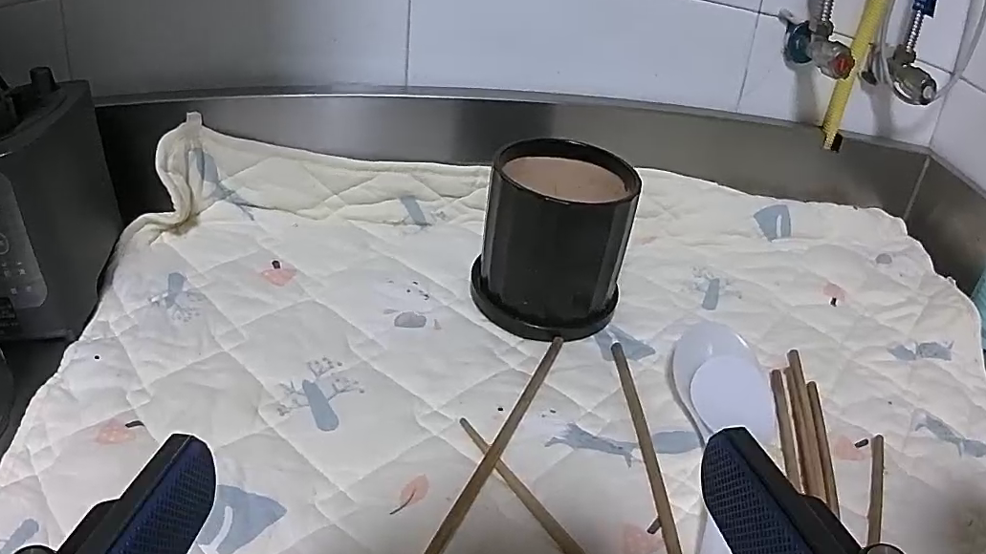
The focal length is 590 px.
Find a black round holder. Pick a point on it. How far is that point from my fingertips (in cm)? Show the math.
Where the fingertips would meet: pixel (454, 416), depth ≈ 13.1 cm
Black round holder: pixel (558, 231), depth ≈ 36.5 cm
Ahead = object depth - fingertip depth = 36.5 - 13.1 = 23.4 cm
Right of the fingertips ≈ 6.4 cm
Down from the fingertips ≈ -5.4 cm
Distance = sqrt(ahead^2 + right^2 + down^2) = sqrt(23.4^2 + 6.4^2 + (-5.4)^2) = 24.9 cm
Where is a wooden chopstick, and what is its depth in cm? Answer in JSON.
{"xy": [626, 382], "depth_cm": 37.8}
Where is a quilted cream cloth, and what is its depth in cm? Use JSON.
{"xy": [297, 322], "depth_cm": 40.3}
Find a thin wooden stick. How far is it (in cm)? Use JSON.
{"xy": [531, 391], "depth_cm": 36.7}
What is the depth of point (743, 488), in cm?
8.9
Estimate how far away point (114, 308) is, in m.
0.393
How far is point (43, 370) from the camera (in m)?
0.344
